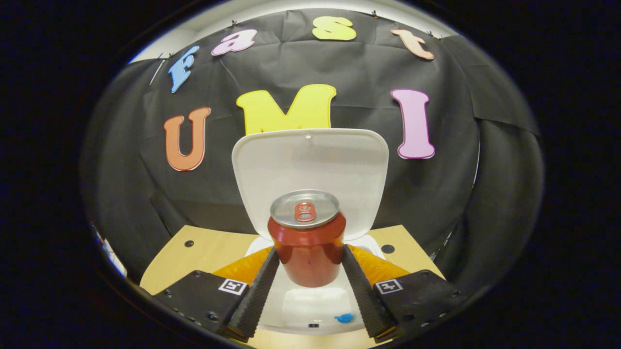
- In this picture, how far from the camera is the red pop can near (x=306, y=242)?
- 3.9 in
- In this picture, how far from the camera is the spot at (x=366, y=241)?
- 9.0 in
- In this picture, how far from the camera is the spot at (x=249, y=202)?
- 8.0 in
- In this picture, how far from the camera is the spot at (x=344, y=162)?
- 7.1 in
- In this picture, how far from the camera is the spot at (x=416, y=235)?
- 24.6 in
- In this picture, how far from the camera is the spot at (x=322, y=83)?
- 16.8 in
